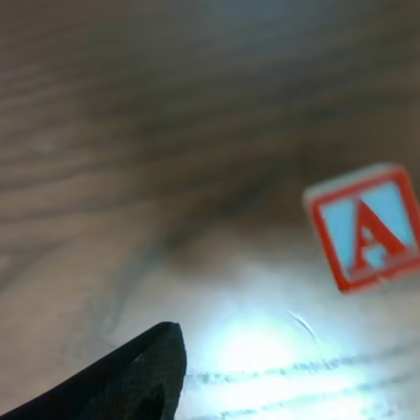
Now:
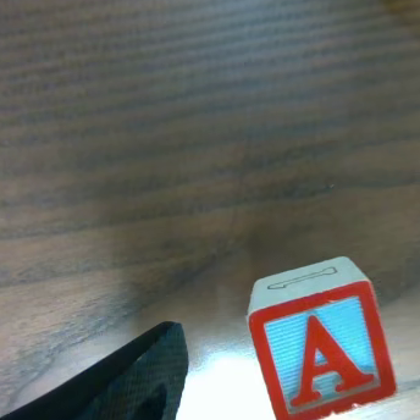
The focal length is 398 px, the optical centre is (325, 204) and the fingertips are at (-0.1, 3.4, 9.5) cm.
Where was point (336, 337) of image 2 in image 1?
[380, 217]
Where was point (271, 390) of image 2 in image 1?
[331, 260]
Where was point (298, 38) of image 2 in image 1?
out of view
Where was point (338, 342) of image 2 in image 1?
[382, 221]
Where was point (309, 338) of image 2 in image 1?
[358, 218]
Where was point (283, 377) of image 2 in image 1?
[339, 250]
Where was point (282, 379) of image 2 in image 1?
[338, 251]
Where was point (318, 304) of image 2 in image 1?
[363, 190]
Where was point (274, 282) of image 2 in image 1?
[322, 184]
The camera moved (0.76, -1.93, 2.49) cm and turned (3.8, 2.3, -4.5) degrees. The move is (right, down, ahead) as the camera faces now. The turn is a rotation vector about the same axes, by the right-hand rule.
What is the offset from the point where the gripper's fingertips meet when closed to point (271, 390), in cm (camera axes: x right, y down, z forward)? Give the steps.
Same point in image 1: (331, 260)
Lens distortion: small
Without the rotation = (331, 260) rotated by (-3.8, -2.3, 4.5) degrees = (309, 287)
Parallax in y = 287 - 390 = -103 px
Pixels from centre = 287 - 204 = 83 px
Depth = (focal length * move down - pixels from centre * move ahead) / parallax = (398 * (-1.93) - 83 * 2.49) / (-103) = (-768.14 - 206.67) / (-103) = -974.81 / (-103) = 9.5 cm
Right of the camera = (x - centre x) * depth / focal length = (271 - 325) * 9.5 / 398 = -1.3 cm
Down from the camera = (y - centre y) * depth / focal length = (390 - 204) * 9.5 / 398 = 4.4 cm
Offset = (right, down, depth) - fingertips = (-1.3, 4.4, 9.5) - (-0.1, 3.4, 9.5) = (-1.2, 1.0, 0.0) cm
Would the fingertips close on that exact spot? yes
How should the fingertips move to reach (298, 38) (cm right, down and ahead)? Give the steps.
Same point in image 1: out of view, so can't triangulate
Estimated depth: about 11.7 cm
Right of the camera = (x - centre x) * depth / focal length = (298 - 325) * 11.7 / 398 = -0.8 cm
Down from the camera = (y - centre y) * depth / focal length = (38 - 204) * 11.7 / 398 = -4.9 cm
Offset = (right, down, depth) - fingertips = (-0.8, -4.9, 11.7) - (-0.1, 3.4, 9.5) = (-0.7, -8.3, 2.2) cm
Would the fingertips close on that exact spot? no
